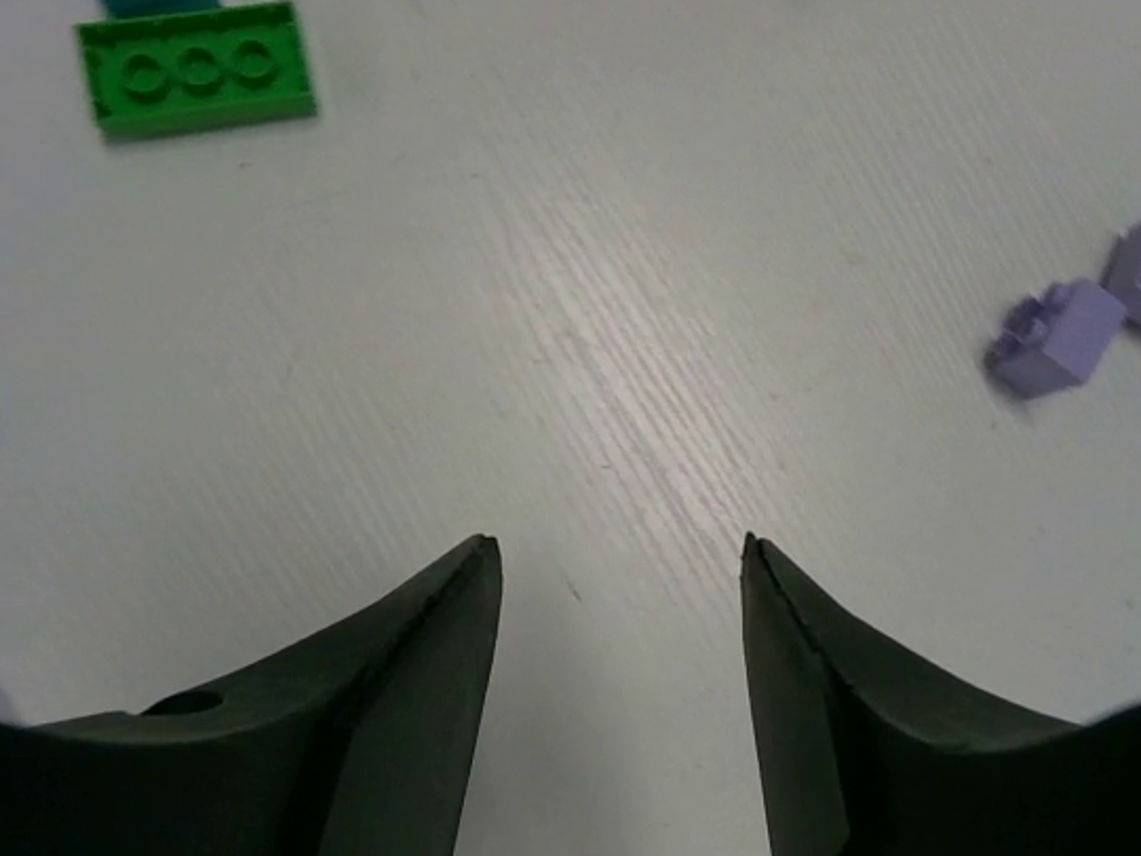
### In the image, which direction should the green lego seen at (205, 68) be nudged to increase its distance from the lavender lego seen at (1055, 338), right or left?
left

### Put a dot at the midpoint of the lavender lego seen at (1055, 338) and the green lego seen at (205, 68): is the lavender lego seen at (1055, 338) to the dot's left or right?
right

